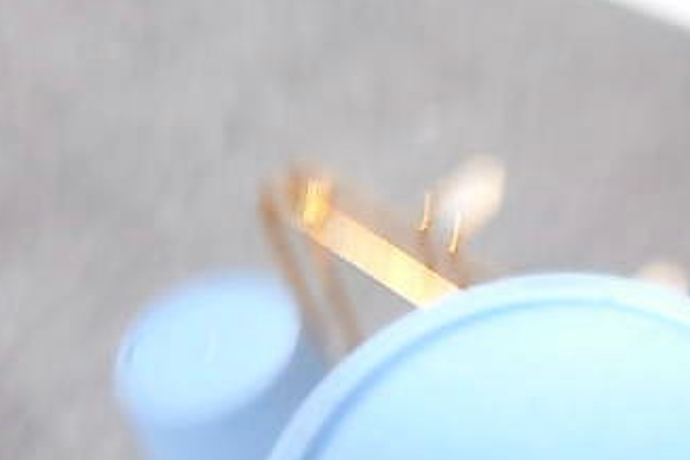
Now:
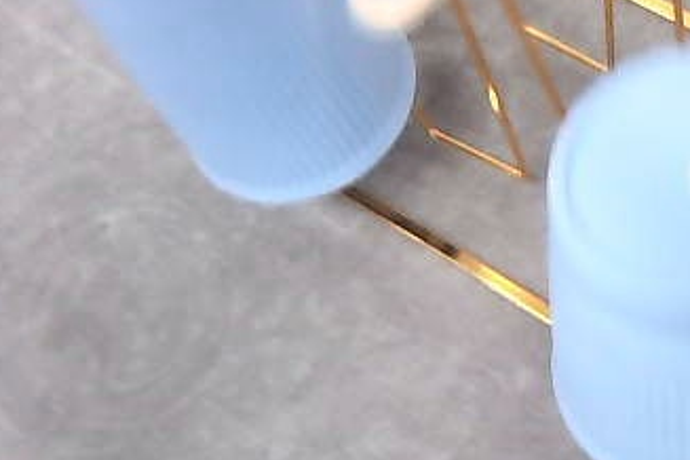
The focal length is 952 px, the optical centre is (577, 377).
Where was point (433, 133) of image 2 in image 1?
out of view
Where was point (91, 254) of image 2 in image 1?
out of view
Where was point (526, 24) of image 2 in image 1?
out of view
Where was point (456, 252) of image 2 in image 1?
out of view
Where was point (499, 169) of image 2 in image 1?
out of view
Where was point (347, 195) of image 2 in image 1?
out of view
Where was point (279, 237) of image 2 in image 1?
out of view
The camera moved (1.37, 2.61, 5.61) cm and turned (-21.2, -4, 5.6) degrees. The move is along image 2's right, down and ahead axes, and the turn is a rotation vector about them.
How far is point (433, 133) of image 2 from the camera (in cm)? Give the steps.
Same point in image 1: out of view, so can't triangulate
Estimated depth ~ 35.9 cm
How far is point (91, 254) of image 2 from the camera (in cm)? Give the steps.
Same point in image 1: out of view, so can't triangulate
Estimated depth ~ 36.9 cm
